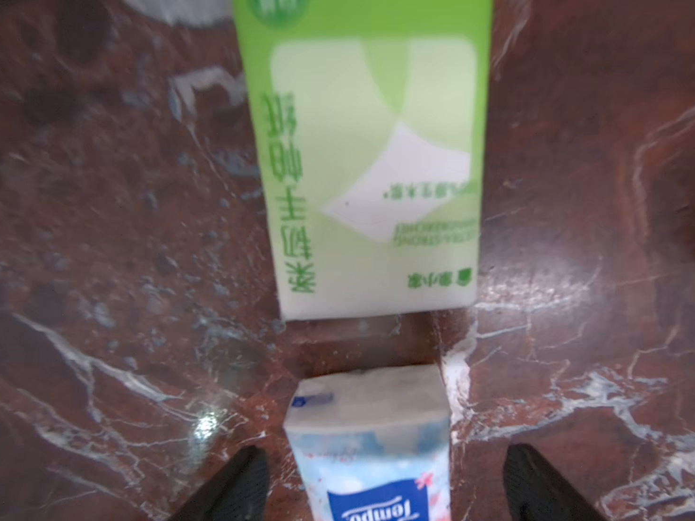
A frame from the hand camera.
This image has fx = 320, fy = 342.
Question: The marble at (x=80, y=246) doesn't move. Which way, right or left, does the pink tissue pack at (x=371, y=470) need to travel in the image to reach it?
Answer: Left.

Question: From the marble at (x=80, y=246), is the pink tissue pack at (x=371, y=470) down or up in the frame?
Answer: Down.

